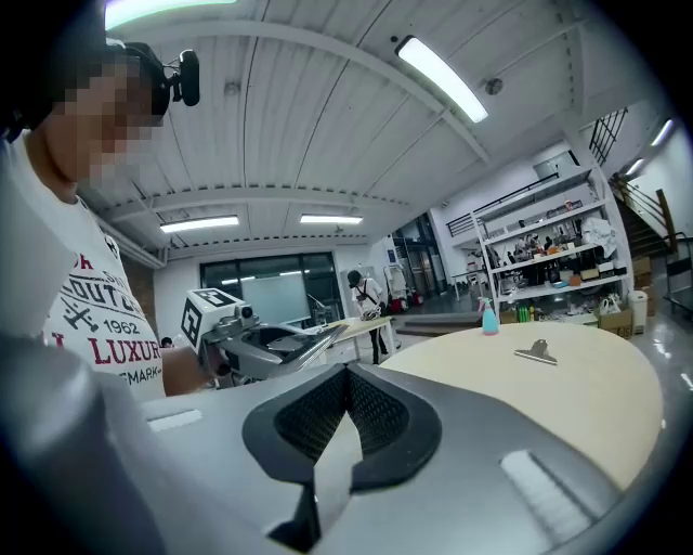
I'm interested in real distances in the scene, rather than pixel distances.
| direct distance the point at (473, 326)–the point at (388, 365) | 254 centimetres |
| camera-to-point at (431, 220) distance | 627 centimetres |
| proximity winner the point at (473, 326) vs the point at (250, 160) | the point at (250, 160) |
